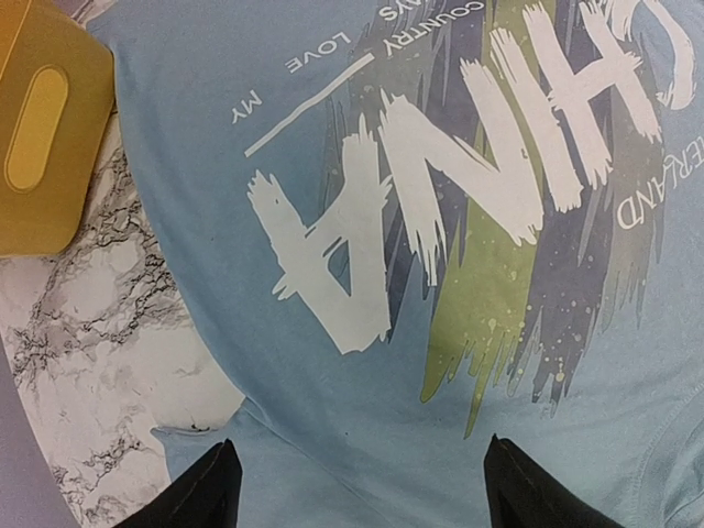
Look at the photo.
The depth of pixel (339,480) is 0.194 m.
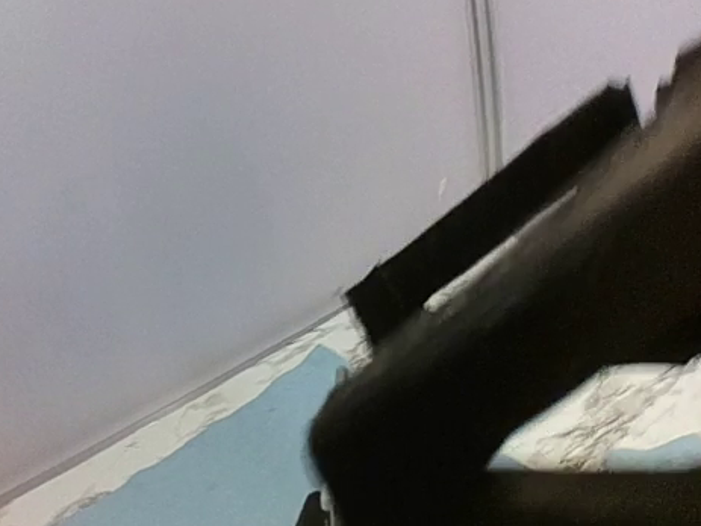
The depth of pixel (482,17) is 0.699 m.
